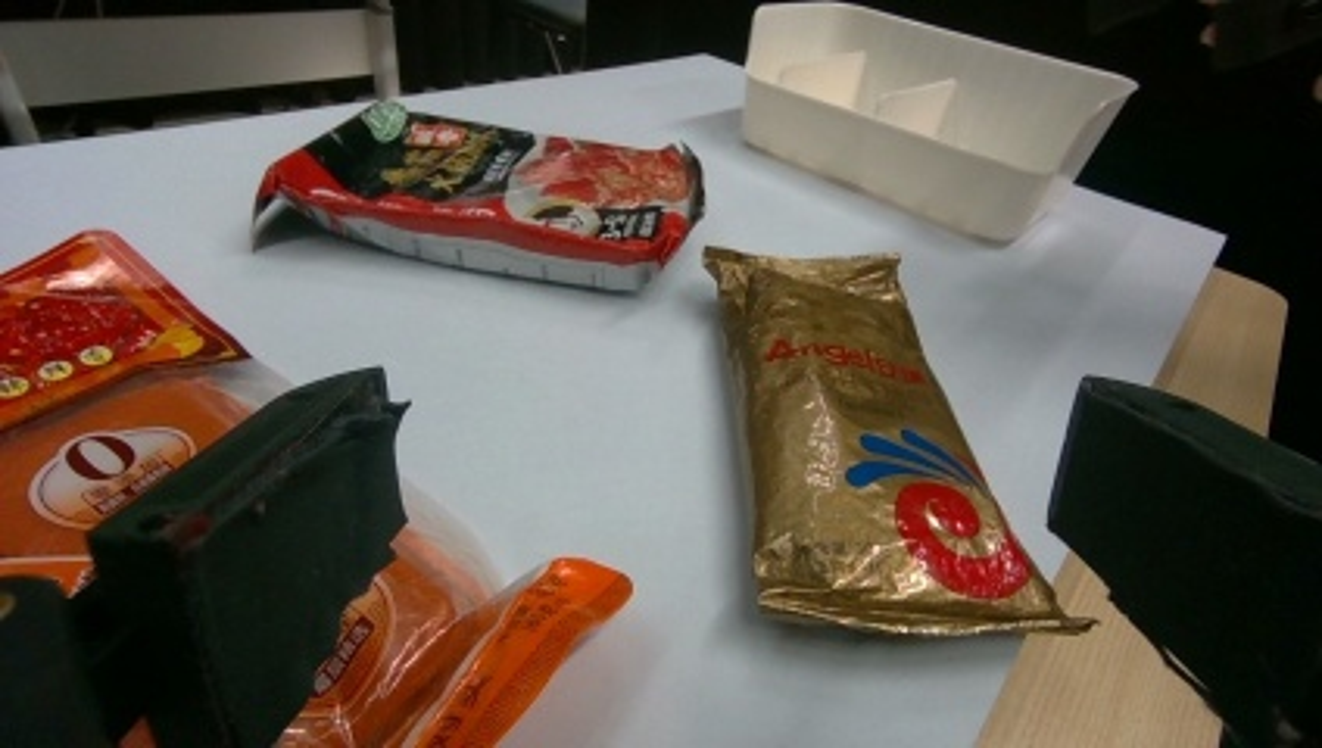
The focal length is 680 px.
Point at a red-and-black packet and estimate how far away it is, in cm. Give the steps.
Position in the image: (481, 194)
Opposite edges: (279, 162), (692, 225)
Apparent span = sqrt((692 - 279)**2 + (225 - 162)**2) = 418 px
Physical span ~ 19.1 cm
Distance from the camera = focal length * physical span / apparent span = 680 * 19.1 / 418 = 31.1 cm
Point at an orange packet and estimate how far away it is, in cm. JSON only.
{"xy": [141, 453], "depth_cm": 18.1}
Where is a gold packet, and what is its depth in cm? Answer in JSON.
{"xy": [871, 434], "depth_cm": 22.0}
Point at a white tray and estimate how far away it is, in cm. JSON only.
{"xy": [936, 119], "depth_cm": 50.7}
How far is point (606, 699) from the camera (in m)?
0.168
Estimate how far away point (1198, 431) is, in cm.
7.2
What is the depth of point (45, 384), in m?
0.210
